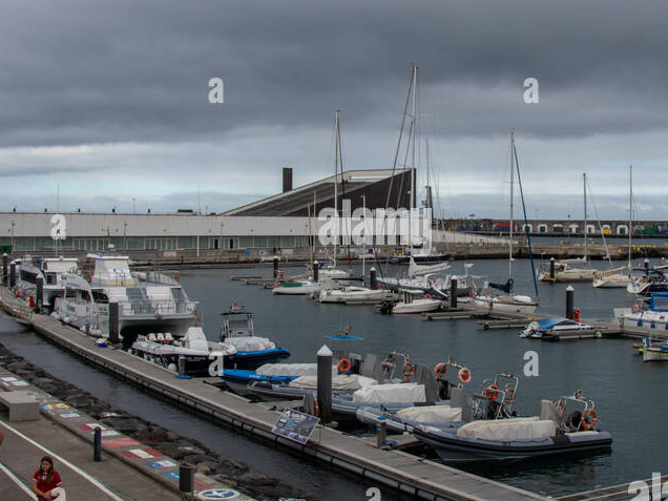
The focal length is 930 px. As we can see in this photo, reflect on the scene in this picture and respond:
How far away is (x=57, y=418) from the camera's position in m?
27.8

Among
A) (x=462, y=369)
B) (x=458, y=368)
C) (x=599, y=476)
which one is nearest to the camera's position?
(x=599, y=476)

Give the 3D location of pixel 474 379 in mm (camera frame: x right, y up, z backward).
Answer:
(7452, -6875, -48880)

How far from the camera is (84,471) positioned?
2189 cm

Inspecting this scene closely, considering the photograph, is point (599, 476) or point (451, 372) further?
point (451, 372)

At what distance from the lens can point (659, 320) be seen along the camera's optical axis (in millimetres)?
65165

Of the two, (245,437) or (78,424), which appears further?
(245,437)

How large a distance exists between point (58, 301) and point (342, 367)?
38735 mm

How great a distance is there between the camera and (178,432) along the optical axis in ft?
116

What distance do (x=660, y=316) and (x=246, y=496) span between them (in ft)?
169

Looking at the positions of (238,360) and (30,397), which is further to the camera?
(238,360)

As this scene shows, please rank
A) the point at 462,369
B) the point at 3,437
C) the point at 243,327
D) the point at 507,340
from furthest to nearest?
the point at 507,340 > the point at 243,327 > the point at 462,369 > the point at 3,437

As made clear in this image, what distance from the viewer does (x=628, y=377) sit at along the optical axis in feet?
164

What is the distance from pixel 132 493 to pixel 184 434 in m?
14.9

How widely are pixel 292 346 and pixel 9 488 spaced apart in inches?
1722

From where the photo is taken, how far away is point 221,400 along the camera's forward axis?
124 feet

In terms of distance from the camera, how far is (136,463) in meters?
22.5

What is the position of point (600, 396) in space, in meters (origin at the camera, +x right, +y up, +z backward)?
(13.02, -7.15, -44.74)

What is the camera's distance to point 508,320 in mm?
74868

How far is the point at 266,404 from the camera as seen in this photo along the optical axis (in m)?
38.0

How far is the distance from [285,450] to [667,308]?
4683 cm

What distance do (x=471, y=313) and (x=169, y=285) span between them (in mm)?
26433

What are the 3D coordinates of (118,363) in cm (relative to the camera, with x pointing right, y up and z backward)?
(-1120, -594, -4880)
